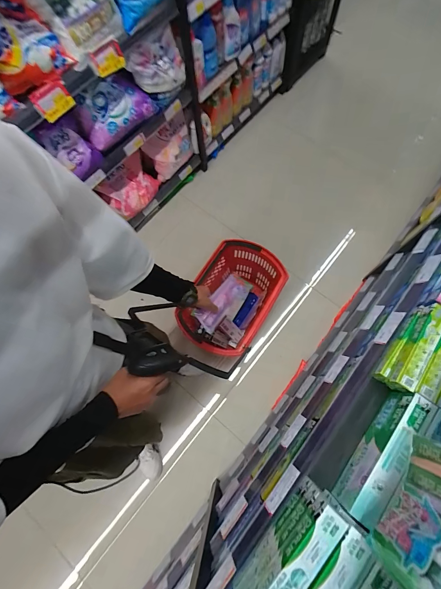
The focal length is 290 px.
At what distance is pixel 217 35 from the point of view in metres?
1.23

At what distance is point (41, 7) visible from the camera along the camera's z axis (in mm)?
792

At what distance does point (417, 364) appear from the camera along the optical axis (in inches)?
21.57

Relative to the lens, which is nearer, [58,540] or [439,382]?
[439,382]

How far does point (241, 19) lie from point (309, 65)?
3.238 ft

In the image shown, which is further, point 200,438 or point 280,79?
point 280,79

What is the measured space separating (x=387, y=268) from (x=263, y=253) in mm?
501

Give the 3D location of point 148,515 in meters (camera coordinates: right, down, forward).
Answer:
(-0.317, 0.972, 1.310)

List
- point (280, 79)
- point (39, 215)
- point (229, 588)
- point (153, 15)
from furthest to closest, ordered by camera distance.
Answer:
1. point (280, 79)
2. point (153, 15)
3. point (229, 588)
4. point (39, 215)

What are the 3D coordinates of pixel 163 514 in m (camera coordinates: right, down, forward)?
(-0.248, 0.954, 1.291)

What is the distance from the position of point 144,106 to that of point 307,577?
1401 millimetres

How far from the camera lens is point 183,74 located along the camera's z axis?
116.3 cm

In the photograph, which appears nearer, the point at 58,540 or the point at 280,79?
the point at 58,540

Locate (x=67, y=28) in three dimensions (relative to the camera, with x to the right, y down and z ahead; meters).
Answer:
(-0.429, -0.746, 0.817)

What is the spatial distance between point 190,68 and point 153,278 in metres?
1.03

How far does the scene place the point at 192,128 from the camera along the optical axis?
4.876ft

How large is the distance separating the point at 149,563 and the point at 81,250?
1.40 meters

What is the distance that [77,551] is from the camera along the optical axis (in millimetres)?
1291

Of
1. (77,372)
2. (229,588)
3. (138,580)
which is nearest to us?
(77,372)

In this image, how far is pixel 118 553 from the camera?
1242 millimetres

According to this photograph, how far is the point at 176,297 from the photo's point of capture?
2.263 feet

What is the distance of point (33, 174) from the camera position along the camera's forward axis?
0.841 feet

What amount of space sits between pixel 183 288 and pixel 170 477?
1108mm
